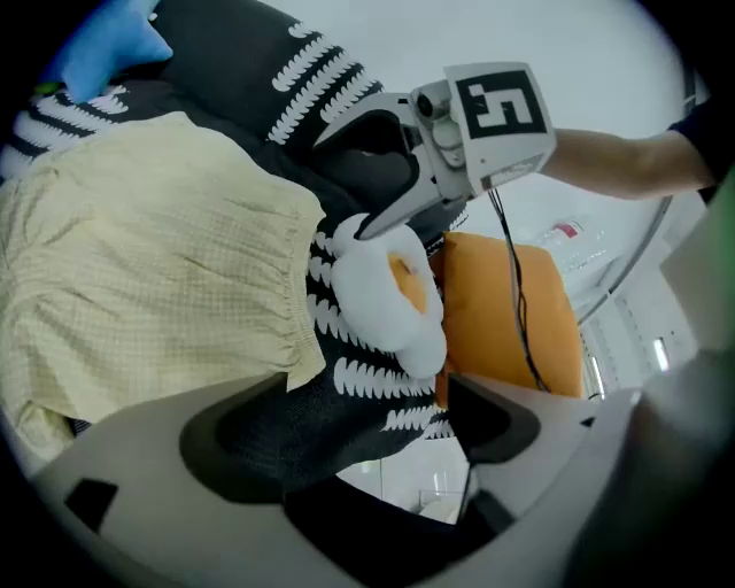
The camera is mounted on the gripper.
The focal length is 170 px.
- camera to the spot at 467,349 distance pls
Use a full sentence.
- The range from the camera to the spot at 467,349 is 0.323 m.
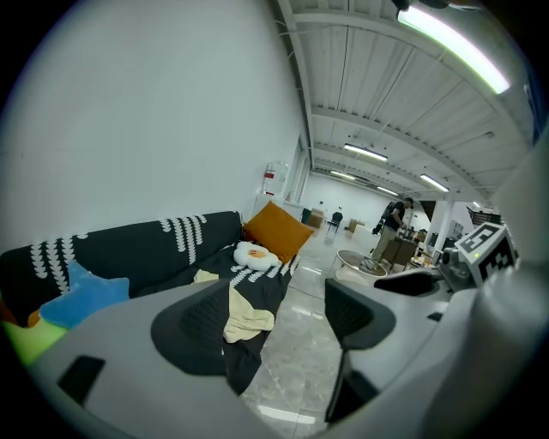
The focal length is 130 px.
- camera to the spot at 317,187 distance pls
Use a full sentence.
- The range from the camera to the spot at 317,187 is 4.719 m.
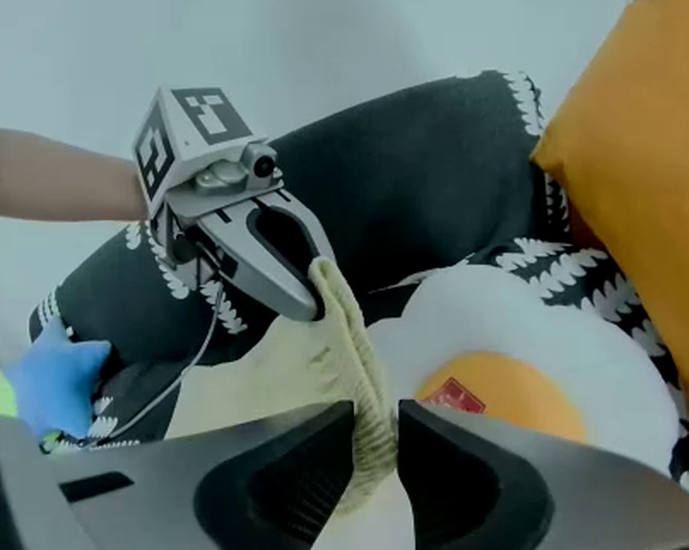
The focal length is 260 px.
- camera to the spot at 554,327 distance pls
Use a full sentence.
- The range from the camera to the spot at 554,327 is 0.164 m.
